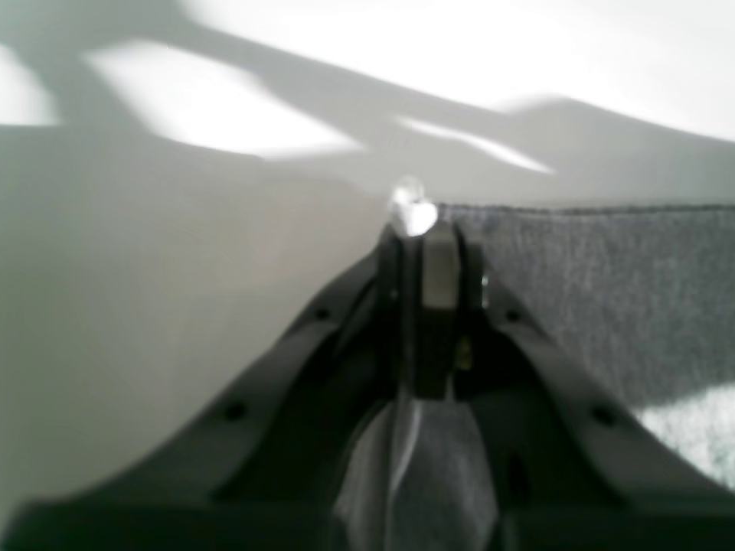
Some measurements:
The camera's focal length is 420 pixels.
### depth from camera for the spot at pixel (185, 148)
14.3 centimeters, roughly.

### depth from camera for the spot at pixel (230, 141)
14.2 centimeters, roughly.

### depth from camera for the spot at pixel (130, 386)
13.9 centimeters, roughly.

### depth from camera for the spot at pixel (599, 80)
13.1 centimeters, roughly.

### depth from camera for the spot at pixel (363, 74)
13.9 centimeters, roughly.

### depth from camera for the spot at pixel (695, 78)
12.7 centimeters, roughly.

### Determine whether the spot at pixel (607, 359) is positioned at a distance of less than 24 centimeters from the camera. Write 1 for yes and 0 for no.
1

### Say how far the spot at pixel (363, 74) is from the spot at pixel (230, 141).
Looks like 4.8 centimeters.

